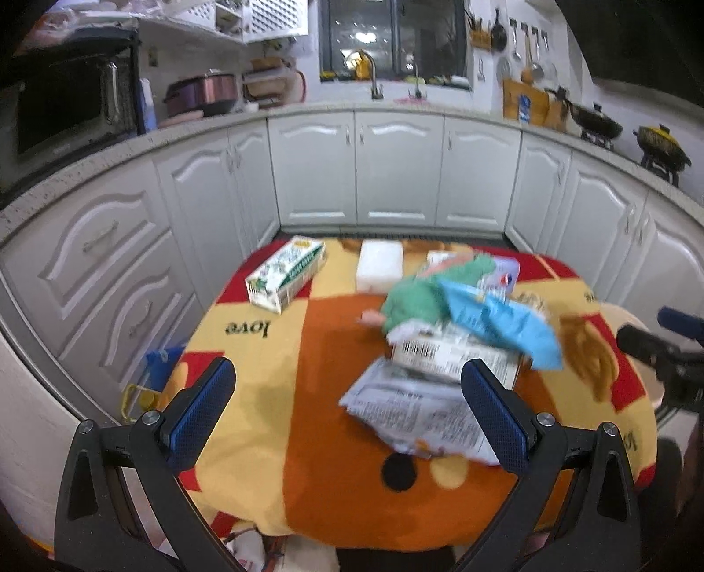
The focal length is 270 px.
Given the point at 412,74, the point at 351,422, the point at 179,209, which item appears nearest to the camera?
the point at 351,422

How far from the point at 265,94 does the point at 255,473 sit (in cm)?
191.2

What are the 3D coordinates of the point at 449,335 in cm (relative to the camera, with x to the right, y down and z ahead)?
(8.3, 3.9, 20.9)

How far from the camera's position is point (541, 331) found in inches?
6.44

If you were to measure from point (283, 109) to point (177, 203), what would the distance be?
2.836 ft

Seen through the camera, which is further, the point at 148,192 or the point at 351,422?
the point at 148,192

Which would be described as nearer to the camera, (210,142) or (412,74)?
(210,142)

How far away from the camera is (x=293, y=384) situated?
23.8 centimetres

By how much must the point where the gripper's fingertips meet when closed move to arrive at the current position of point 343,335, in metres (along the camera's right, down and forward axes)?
(-0.005, 0.015, 0.156)

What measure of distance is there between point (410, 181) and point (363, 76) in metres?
0.87

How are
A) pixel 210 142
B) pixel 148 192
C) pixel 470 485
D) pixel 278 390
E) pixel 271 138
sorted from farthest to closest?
pixel 271 138 → pixel 210 142 → pixel 148 192 → pixel 278 390 → pixel 470 485

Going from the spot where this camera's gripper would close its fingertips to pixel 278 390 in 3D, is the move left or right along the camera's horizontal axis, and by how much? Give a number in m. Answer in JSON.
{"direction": "left", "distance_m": 0.064}

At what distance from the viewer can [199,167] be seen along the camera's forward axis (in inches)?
27.15

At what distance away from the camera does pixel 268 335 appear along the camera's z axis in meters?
0.29

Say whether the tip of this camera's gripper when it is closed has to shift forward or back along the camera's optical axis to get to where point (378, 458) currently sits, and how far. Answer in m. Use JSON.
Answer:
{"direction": "forward", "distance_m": 0.048}

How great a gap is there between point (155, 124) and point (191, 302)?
2.292 feet

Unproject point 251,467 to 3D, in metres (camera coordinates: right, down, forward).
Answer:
(-0.076, 0.141, 0.171)

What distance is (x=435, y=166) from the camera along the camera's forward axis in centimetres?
128.8

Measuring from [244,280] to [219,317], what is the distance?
0.08 meters

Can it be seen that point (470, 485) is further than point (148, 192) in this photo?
No

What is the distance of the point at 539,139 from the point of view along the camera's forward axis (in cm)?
94.2

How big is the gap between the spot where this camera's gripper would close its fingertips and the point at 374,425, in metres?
0.09

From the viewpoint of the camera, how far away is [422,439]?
0.17 meters

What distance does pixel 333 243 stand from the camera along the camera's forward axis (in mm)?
441

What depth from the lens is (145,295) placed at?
51.4 cm

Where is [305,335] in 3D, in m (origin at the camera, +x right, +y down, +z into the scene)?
(-0.046, 0.051, 0.287)

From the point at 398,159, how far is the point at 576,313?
1.23 metres
